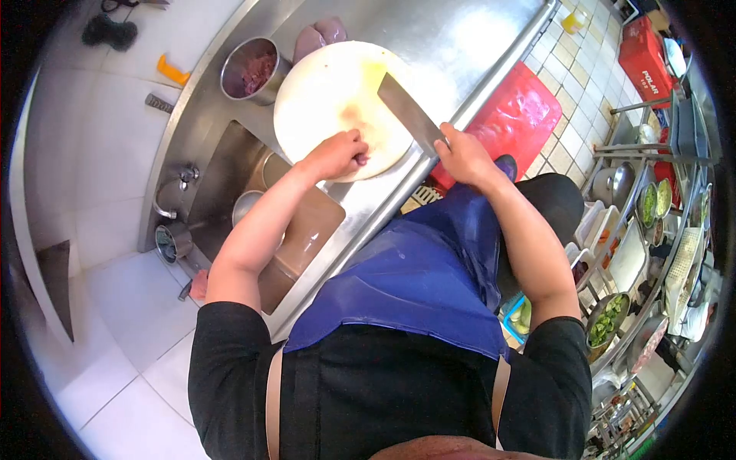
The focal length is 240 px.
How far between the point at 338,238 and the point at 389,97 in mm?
408

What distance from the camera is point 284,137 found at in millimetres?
544

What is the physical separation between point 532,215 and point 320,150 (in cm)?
39.2

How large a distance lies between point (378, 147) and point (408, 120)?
102mm

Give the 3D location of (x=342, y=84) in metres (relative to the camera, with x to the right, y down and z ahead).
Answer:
(-0.064, -0.318, 0.497)

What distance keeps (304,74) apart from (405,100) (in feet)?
0.896

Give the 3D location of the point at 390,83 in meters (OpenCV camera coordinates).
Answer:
(0.043, -0.271, 0.421)

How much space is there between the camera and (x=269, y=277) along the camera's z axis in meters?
0.924

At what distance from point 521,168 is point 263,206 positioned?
2.908 feet

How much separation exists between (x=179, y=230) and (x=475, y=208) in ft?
3.280

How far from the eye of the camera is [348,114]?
1.702ft

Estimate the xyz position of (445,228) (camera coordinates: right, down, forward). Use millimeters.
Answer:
(173, 24, 512)

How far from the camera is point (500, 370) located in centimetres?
14.2

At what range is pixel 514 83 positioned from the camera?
27.80 inches

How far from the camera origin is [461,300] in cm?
29.3

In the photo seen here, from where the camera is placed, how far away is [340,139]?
465 millimetres

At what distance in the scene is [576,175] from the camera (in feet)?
3.875

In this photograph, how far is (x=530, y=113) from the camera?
727mm
